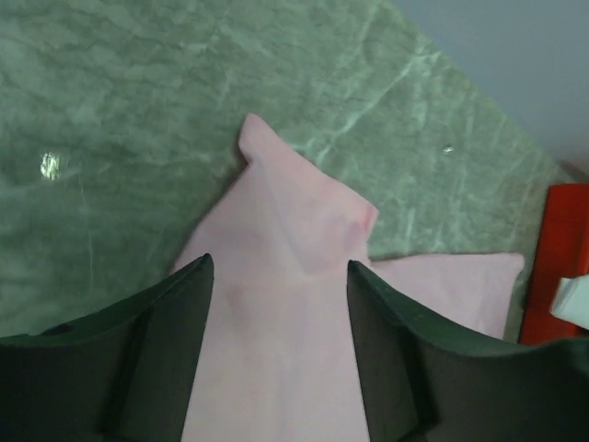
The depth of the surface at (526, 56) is 0.360 metres.
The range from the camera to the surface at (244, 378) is 0.273 metres.
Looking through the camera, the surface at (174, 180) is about 0.221 metres away.
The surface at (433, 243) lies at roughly 0.413 metres from the camera.
